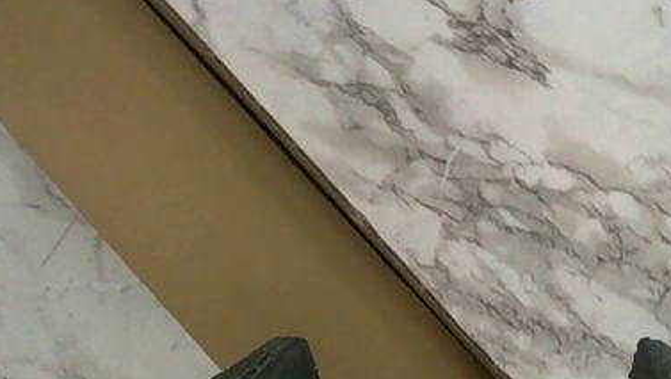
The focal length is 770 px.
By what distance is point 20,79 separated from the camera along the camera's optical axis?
272 millimetres

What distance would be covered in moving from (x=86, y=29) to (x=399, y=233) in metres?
0.210

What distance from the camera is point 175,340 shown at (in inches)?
17.00

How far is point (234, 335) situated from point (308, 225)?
0.041 m

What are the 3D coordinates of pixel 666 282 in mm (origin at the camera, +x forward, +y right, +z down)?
(408, 185, 51)

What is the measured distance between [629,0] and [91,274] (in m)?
0.344

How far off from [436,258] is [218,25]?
0.184 meters

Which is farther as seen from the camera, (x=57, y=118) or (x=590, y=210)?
(x=590, y=210)

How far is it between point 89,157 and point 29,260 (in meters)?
0.213

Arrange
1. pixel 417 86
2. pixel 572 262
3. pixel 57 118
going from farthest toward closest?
pixel 417 86, pixel 572 262, pixel 57 118

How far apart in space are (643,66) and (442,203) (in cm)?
14.7

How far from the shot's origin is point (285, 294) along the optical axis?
0.801 feet

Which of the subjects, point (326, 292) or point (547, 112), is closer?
point (326, 292)

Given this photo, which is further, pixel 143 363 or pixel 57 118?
pixel 143 363

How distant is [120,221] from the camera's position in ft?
0.844

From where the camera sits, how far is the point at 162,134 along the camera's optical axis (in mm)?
261

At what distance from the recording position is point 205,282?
0.249m

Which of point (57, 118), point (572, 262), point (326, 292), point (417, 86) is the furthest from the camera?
point (417, 86)

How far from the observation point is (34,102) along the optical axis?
0.269 m

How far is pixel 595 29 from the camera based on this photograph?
44.9 cm

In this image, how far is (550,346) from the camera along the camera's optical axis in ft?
1.334

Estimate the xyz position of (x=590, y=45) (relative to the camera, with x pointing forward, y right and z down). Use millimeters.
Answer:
(447, 150, -86)

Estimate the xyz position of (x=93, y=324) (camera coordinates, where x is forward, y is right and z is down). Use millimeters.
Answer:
(439, -125, 73)
